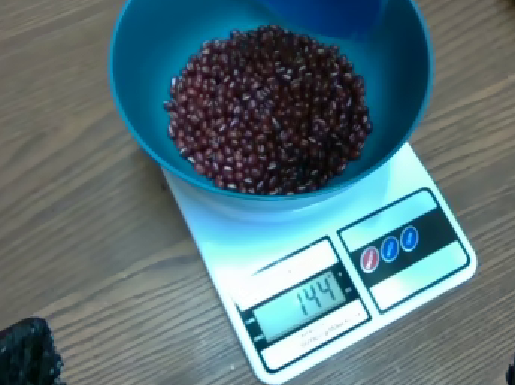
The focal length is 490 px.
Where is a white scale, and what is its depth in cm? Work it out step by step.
Position in the image: (327, 264)
Edge pixels: (213, 281), (433, 181)
Size in pixels = √((433 − 213)² + (281 − 181)²) = 242 px
True size ≈ 15.1 cm
Distance from the camera = focal length × true size ÷ size in pixels = 490 × 15.1 ÷ 242 = 30.6 cm
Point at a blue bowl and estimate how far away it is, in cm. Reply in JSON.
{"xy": [188, 5], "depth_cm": 29.2}
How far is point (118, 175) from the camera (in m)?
0.33
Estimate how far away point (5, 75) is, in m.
0.35
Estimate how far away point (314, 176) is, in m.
0.28
